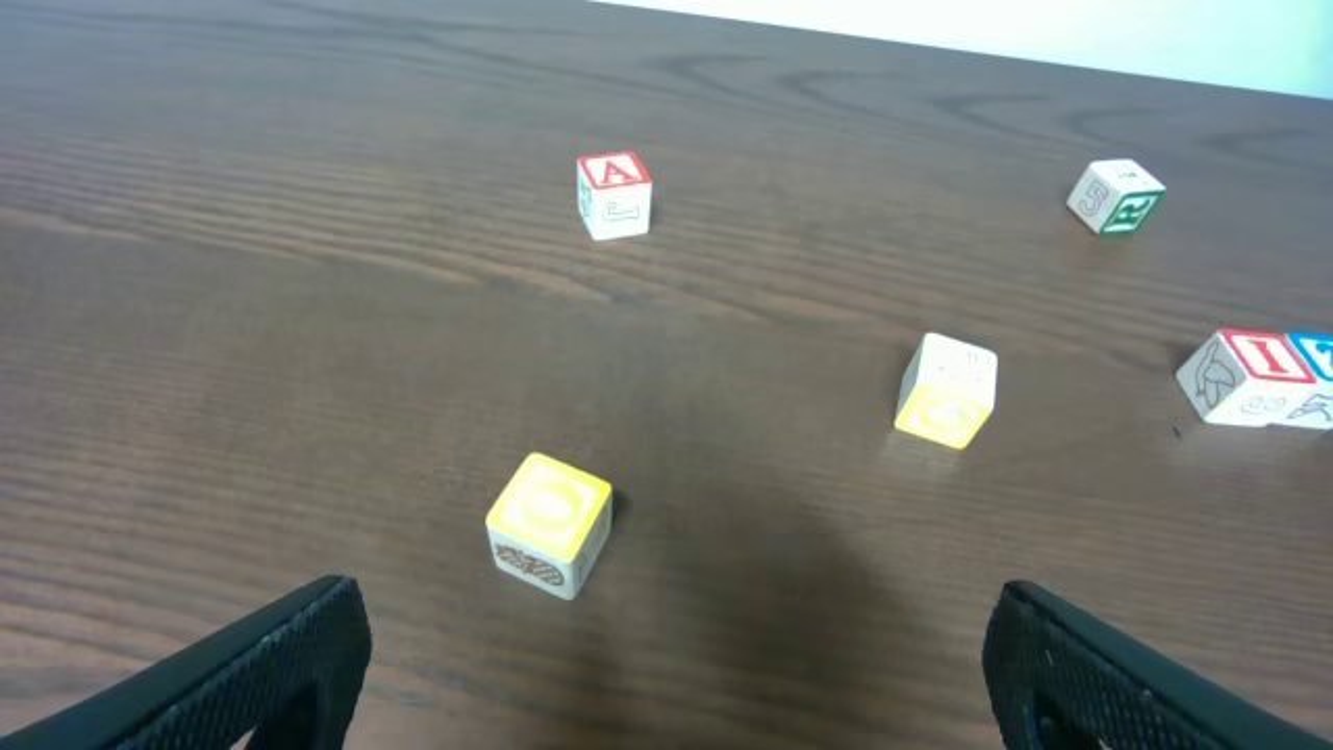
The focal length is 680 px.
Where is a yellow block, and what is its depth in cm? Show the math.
Position in the image: (552, 498)
Endpoints: (508, 484), (590, 525)
Apparent span = √((590 − 508)² + (525 − 484)²) = 92 px
Real span ≈ 2.9 cm
Depth = focal length × real span / apparent span = 680 × 2.9 / 92 = 21.4 cm
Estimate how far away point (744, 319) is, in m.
0.32
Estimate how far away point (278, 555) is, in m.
0.22
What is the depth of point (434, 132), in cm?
39.6
